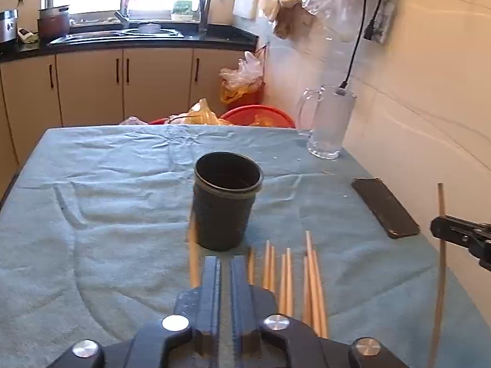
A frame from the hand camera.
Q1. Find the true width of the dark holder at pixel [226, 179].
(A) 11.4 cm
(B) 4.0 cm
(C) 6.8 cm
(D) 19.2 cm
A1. (C) 6.8 cm

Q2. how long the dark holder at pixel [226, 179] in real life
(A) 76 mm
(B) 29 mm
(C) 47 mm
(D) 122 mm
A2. (D) 122 mm

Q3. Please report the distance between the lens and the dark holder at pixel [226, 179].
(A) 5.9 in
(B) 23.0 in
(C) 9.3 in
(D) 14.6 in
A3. (D) 14.6 in

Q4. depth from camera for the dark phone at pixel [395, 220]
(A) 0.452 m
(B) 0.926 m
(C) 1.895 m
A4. (A) 0.452 m

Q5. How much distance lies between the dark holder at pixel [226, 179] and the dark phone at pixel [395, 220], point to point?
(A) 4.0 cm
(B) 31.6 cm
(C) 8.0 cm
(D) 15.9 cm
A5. (B) 31.6 cm

